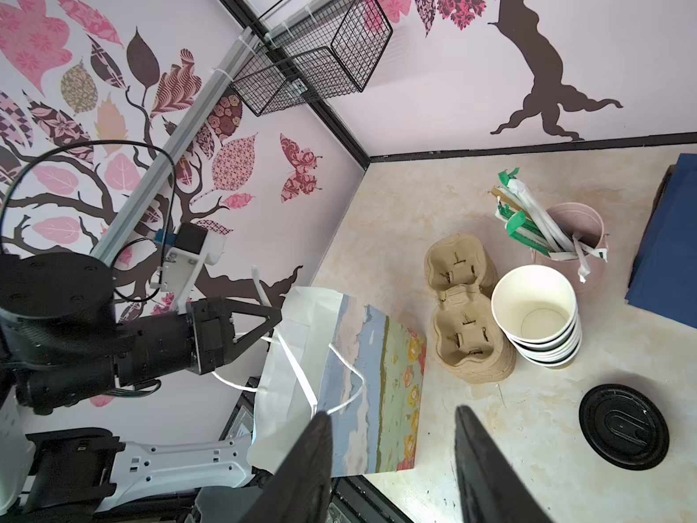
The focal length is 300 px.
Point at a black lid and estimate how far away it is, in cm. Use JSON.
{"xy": [623, 424], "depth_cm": 38.6}
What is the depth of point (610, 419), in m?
0.39
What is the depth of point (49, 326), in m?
0.20
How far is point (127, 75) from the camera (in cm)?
57.8
